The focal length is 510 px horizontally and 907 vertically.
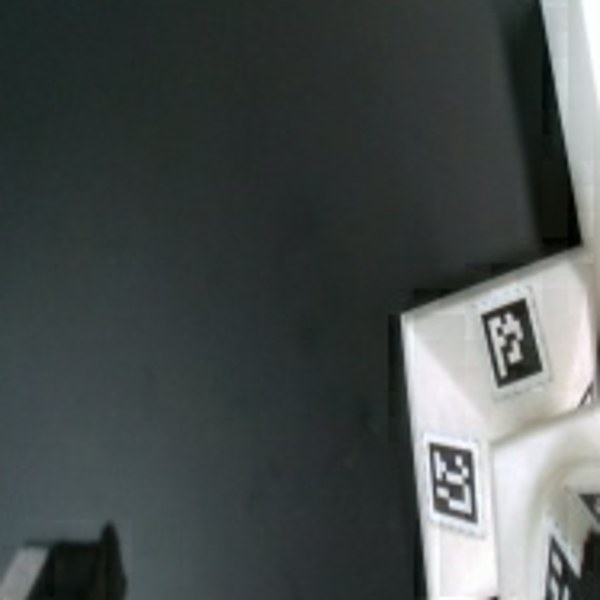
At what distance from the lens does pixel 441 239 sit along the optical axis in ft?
0.75

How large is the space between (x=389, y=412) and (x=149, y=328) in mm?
113

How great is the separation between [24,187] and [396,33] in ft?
0.53

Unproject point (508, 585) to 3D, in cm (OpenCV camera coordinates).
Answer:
(7.8, 6.0, 18.6)

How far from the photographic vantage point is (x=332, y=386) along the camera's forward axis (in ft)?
0.78

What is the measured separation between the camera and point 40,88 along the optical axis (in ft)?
0.70

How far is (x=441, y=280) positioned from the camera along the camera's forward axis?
0.23 m

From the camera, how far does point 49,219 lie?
221mm

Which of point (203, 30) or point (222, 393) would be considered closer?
point (203, 30)

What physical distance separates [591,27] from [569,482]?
97mm

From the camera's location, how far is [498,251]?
23.2 cm

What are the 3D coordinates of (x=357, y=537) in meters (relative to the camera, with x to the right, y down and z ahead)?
(0.028, 0.066, 0.248)

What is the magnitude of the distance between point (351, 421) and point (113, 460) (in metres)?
0.11

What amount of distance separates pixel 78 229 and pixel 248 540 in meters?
0.11

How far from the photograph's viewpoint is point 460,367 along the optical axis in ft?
0.73

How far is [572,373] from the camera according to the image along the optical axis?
0.22m

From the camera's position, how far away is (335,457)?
242 millimetres

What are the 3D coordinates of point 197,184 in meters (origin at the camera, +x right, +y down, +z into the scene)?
(-0.044, -0.028, 0.222)

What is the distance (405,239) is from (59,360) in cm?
15.8
